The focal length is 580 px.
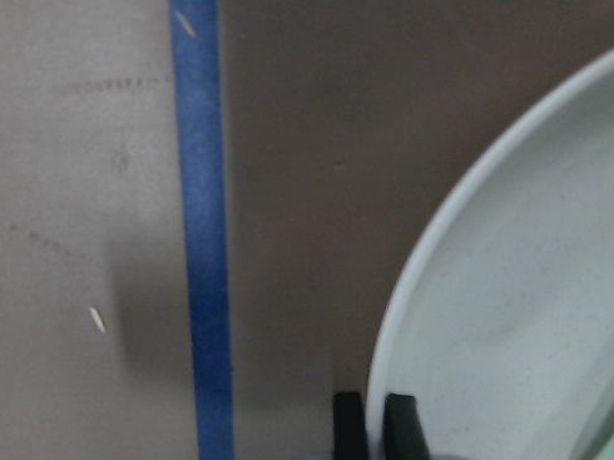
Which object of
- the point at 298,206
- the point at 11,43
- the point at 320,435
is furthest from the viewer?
the point at 320,435

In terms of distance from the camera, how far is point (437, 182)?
154 millimetres

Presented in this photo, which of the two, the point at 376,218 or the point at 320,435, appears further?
the point at 320,435

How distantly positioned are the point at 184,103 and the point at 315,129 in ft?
0.10

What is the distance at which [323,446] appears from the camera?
0.18 metres

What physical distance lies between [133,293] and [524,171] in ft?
0.36

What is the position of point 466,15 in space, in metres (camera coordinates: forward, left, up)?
(0.141, -0.038, 0.052)

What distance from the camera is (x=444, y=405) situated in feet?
0.58

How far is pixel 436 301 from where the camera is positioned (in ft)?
0.55

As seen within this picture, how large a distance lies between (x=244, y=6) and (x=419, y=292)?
88mm

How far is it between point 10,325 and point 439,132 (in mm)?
121

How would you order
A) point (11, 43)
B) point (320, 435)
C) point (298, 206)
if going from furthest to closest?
point (320, 435), point (298, 206), point (11, 43)

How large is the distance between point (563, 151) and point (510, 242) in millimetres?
29

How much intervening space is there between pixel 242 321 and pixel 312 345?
22 millimetres

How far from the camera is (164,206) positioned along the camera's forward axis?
0.15 metres

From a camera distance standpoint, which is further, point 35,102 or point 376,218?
point 376,218

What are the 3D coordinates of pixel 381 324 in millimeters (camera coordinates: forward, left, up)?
(166, -21, -27)

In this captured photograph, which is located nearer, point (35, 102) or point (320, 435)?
point (35, 102)

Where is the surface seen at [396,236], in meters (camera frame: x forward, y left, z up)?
(0.158, -0.024, -0.002)

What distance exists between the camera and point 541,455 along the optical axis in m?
0.19

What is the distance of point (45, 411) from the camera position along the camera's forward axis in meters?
0.16

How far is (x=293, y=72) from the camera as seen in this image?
0.14m

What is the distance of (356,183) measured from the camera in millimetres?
151
